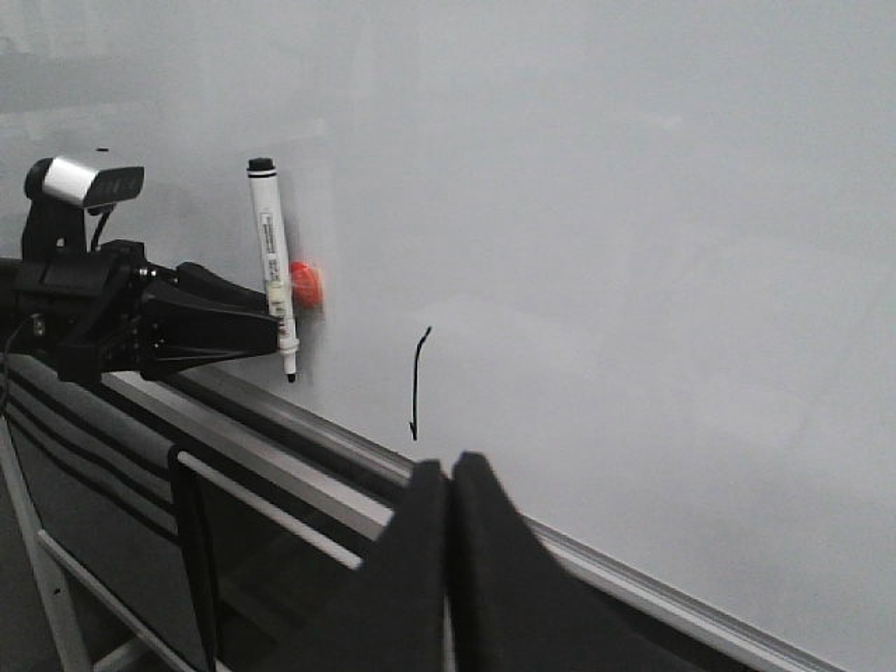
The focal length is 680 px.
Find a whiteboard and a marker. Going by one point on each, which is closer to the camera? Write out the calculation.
Whiteboard: pixel (626, 202), depth ~ 27.1 cm
Marker: pixel (262, 174), depth ~ 37.4 cm
Depths: 27.1 < 37.4
Closer to the camera: whiteboard
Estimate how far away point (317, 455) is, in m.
0.47
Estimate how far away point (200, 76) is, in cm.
41.4
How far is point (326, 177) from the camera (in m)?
0.37
